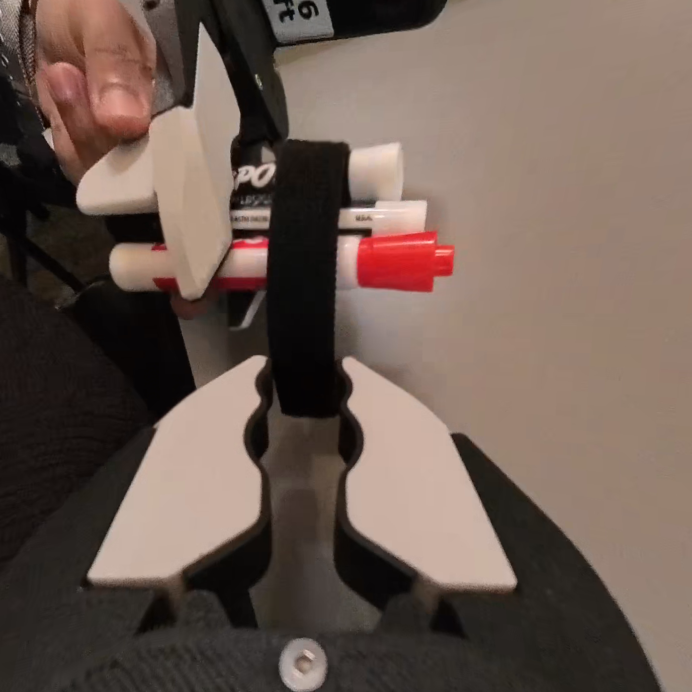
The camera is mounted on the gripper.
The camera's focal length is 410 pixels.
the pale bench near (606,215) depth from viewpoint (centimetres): 21
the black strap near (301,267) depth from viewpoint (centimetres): 12
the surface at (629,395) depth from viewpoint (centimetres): 17
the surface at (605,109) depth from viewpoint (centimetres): 24
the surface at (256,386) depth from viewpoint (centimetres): 11
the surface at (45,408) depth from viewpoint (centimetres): 17
